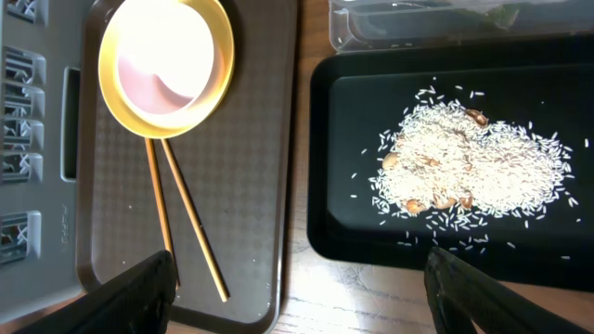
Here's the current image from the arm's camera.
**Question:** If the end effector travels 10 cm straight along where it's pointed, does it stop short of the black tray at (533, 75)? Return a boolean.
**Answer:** True

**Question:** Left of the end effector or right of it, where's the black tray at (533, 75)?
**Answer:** Right

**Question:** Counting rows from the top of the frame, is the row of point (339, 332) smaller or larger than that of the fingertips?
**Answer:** Larger

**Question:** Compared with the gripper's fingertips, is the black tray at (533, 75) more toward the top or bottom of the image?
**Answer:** Top

